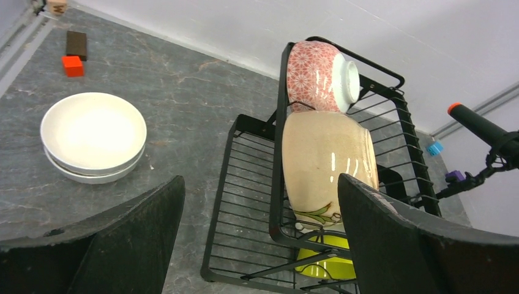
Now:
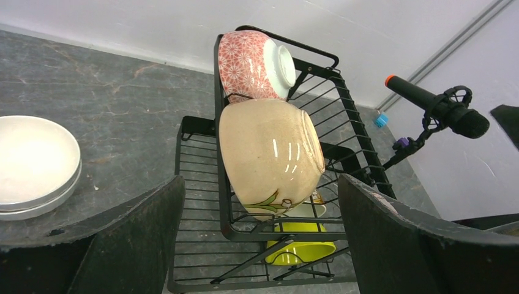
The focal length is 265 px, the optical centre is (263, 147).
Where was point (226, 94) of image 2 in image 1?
[289, 100]
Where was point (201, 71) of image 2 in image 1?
[259, 73]
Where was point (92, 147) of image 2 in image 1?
[153, 130]
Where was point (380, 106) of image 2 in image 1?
[435, 133]
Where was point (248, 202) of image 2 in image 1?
[299, 209]
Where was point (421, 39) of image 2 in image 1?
[498, 68]
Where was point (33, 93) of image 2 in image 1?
[114, 74]
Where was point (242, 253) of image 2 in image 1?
[272, 256]
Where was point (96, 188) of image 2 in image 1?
[151, 168]
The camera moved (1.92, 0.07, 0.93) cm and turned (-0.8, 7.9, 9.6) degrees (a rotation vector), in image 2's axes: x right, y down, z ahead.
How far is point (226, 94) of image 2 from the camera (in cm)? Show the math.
In image 1: (289, 100)
Lens distortion: small
With the camera's turn undone = (289, 100) rotated by (0.8, -7.9, -9.6) degrees = (244, 96)
Disparity in x = 244 - 226 = 18 px
Pixels from centre = 244 - 263 = -19 px
Depth = (focal length * move right - pixels from centre * move ahead) / disparity = (265 * 1.92 - (-19) * 0.93) / 18 = (508.8 - (-17.67)) / 18 = 526.47 / 18 = 29.2 cm
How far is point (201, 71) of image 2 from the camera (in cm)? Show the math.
In image 1: (259, 73)
Lens distortion: small
With the camera's turn undone = (259, 73) rotated by (0.8, -7.9, -9.6) degrees = (209, 73)
Disparity in x = 209 - 201 = 8 px, too small to triangulate
Depth ≈ 66.3 cm
